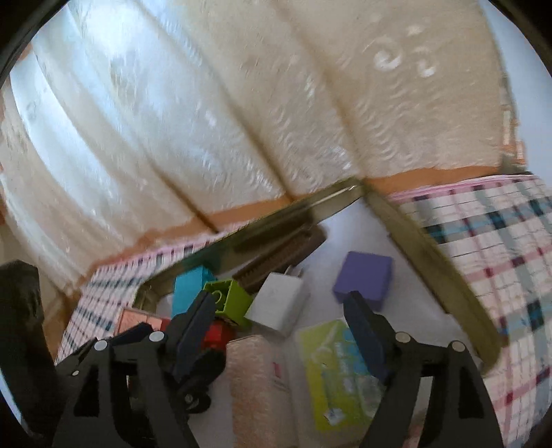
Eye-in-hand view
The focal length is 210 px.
**Up or down in the image: which way must the green packet move to reach the purple block located at (364, 279)?**
Up.

**In image coordinates, is the white charger located right or left of the purple block located at (364, 279)?**
Left.

**Do you think the white charger is too wide for the gripper fingers if they open to 4 inches?**
No.

